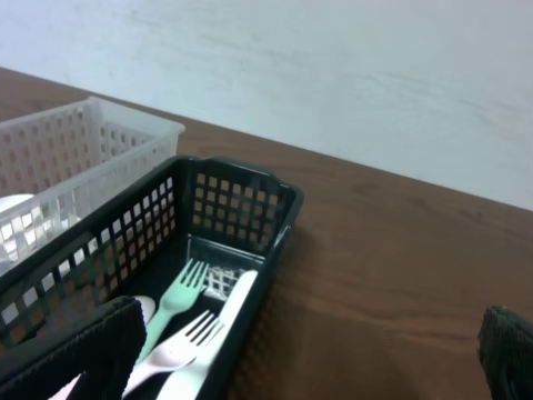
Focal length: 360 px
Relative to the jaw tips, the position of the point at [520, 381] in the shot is lower.
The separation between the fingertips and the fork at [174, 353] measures 19 cm.
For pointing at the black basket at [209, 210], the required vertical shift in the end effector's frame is down.
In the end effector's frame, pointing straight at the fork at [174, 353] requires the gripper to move down.
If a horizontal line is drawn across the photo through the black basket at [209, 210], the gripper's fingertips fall below it.
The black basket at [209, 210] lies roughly 28 cm from the fingertips.
